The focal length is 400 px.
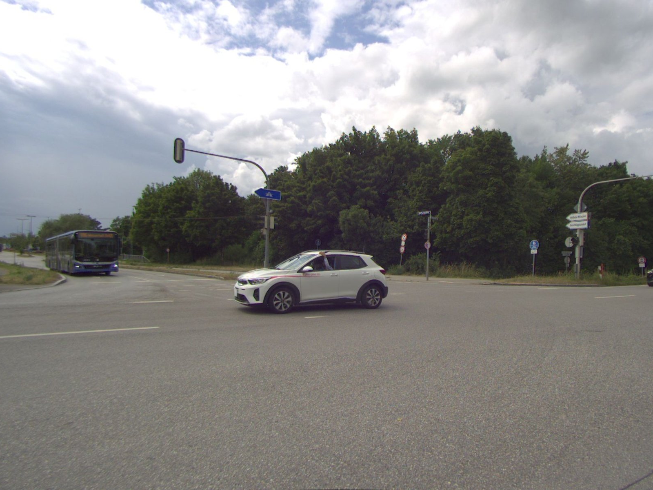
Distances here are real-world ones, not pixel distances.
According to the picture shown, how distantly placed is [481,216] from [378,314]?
2354cm

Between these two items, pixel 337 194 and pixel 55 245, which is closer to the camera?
pixel 55 245

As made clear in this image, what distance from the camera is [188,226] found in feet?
195

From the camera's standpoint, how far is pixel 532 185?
1466 inches

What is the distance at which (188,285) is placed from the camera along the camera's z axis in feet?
52.0

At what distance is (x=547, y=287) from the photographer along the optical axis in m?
17.6

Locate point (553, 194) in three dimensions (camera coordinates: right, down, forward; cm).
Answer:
(2372, -503, 4103)

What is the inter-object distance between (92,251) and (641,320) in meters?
28.7

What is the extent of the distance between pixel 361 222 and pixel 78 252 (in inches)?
844

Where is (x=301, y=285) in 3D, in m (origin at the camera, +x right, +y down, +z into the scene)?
(-0.59, 0.95, 9.77)

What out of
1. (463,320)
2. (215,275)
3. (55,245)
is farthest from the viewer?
(55,245)

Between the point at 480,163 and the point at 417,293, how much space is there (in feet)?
66.6

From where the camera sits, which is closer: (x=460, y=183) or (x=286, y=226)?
(x=460, y=183)

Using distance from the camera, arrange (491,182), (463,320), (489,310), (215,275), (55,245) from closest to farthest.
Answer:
(463,320)
(489,310)
(215,275)
(491,182)
(55,245)

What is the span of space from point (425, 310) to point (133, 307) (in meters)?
6.81

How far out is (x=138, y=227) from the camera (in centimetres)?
7204

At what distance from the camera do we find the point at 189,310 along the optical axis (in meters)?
9.12

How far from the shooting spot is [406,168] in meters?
43.7

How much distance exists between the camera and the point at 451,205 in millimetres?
31727

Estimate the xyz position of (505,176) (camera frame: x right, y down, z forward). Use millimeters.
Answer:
(13948, -5095, 30653)

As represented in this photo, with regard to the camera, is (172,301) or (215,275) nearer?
(172,301)

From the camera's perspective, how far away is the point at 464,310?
9.80 metres

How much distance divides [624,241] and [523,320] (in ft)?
147
